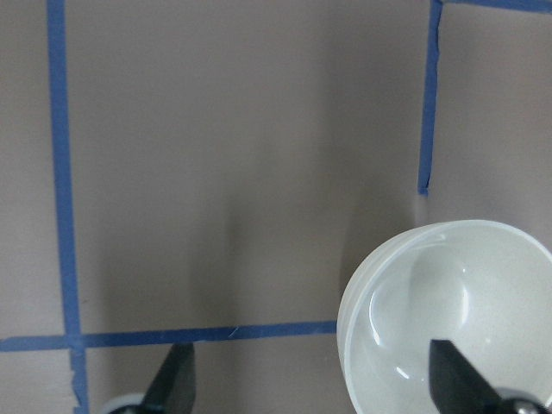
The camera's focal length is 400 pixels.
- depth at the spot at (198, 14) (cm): 25.0
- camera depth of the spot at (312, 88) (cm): 26.8
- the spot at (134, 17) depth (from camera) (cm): 24.4
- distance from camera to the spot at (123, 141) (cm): 25.2
